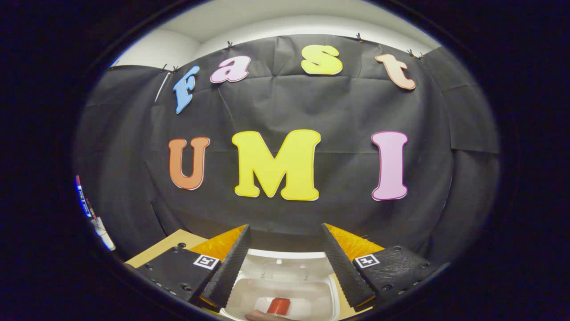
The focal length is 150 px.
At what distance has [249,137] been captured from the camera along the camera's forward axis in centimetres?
53.1

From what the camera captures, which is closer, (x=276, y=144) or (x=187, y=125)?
(x=276, y=144)

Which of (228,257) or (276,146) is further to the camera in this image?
(276,146)

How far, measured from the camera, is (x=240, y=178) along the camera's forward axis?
555 millimetres

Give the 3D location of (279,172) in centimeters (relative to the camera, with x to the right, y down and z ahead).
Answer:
(-2.5, 3.1, 52.6)

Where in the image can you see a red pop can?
(278, 306)

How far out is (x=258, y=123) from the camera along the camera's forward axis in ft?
1.715

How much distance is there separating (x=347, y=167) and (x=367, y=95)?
1.164 feet

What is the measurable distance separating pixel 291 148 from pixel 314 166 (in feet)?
0.362

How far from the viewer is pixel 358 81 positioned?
17.72 inches

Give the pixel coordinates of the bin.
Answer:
(311, 285)

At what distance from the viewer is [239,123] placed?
1.760 feet

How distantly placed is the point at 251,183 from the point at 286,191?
0.140m

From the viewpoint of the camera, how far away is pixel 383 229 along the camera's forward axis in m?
0.473

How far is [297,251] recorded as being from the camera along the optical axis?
1.803 ft

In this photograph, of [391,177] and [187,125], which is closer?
[391,177]

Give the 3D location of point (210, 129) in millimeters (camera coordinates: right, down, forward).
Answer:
(-345, -185, 565)

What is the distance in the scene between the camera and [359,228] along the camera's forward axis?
490 mm

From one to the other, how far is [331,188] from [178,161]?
2.480ft
